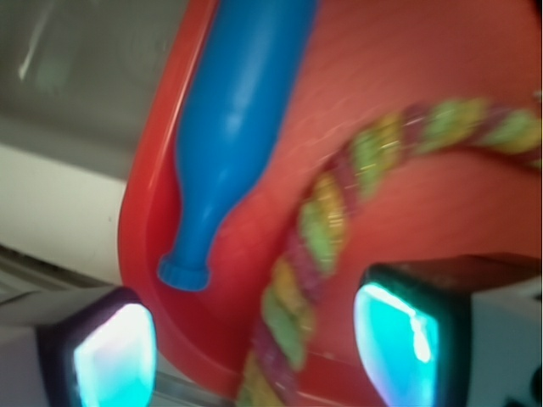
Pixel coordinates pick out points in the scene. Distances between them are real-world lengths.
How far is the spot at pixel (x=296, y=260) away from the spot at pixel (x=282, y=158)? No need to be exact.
approx. 41 mm
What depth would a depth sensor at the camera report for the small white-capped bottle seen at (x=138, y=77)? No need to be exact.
I can't see the small white-capped bottle here.
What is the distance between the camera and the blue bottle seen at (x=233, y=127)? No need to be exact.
approx. 83 mm
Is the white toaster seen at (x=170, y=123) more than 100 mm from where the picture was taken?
I don't see the white toaster anywhere in the frame.
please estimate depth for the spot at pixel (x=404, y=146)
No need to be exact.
approx. 92 mm
